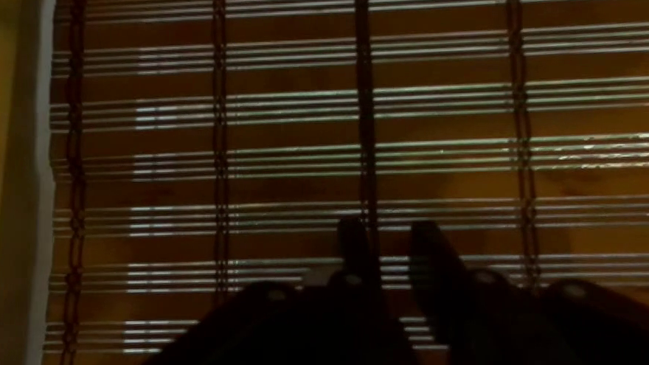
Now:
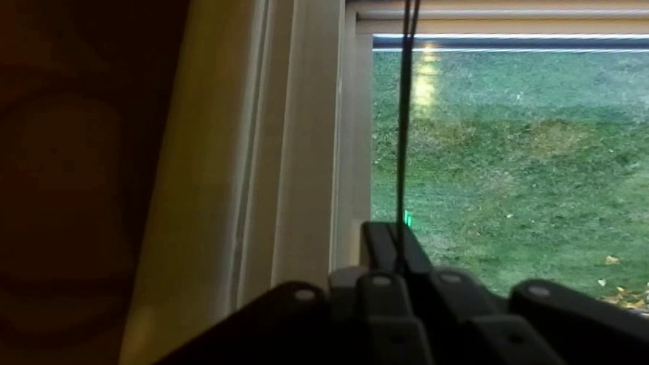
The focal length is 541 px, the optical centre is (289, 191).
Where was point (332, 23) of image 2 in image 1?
out of view
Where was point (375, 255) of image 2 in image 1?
on the gripper
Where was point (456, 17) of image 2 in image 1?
out of view
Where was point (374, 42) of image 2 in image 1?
out of view
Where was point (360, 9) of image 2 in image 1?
out of view
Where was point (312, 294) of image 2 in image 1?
on the gripper
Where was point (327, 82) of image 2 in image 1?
out of view
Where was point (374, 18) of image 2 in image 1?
out of view
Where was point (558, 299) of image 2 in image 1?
on the gripper
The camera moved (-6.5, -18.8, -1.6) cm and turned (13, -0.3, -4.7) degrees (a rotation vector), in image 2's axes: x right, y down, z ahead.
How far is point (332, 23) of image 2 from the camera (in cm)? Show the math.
In image 1: out of view, so can't triangulate
Depth ≈ 37.9 cm
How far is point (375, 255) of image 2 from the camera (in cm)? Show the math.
In image 1: it moves with the camera, so can't triangulate
Depth ≈ 14.5 cm
